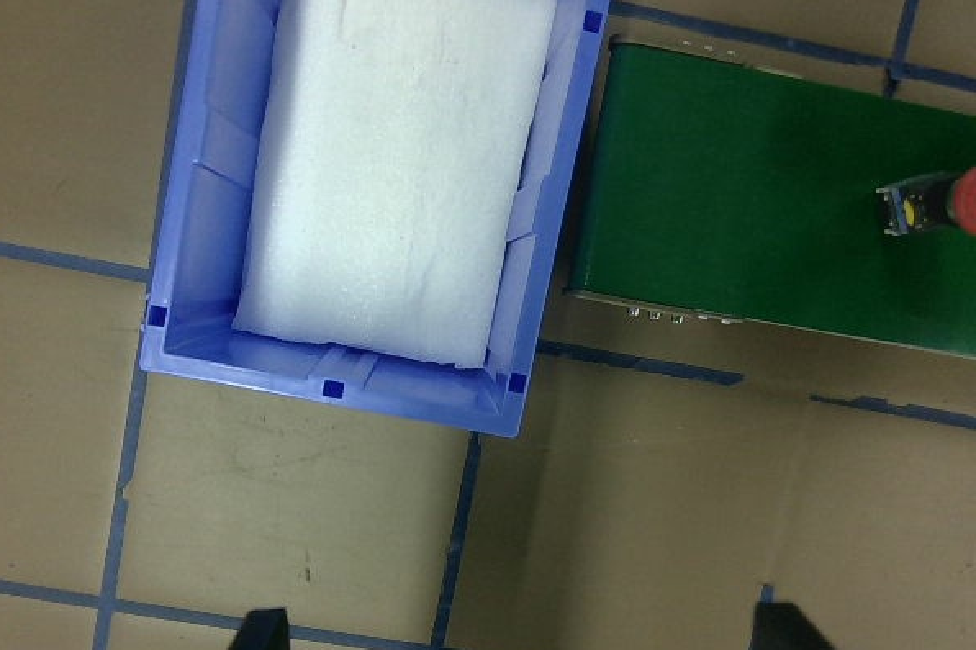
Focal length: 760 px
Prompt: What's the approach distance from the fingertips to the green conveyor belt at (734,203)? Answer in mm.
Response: 323 mm

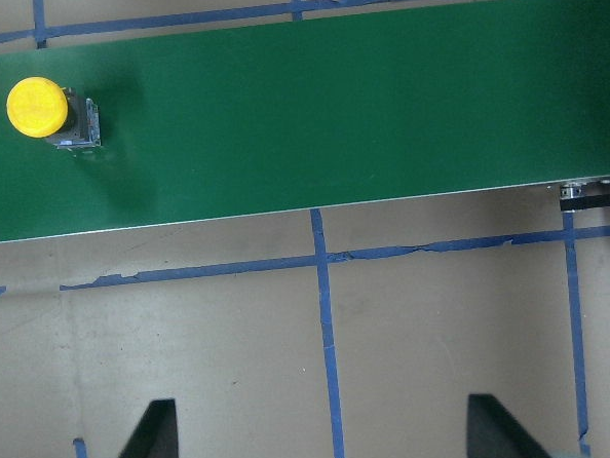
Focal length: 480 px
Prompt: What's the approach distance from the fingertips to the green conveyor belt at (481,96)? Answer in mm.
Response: 238 mm

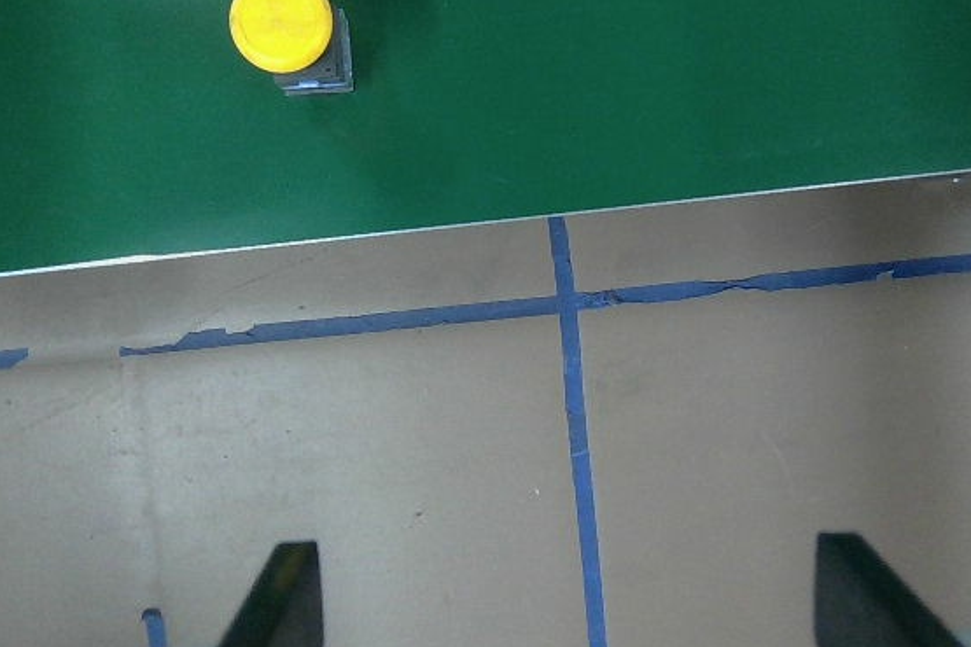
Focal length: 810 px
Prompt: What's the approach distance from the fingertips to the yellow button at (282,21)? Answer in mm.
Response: 176 mm

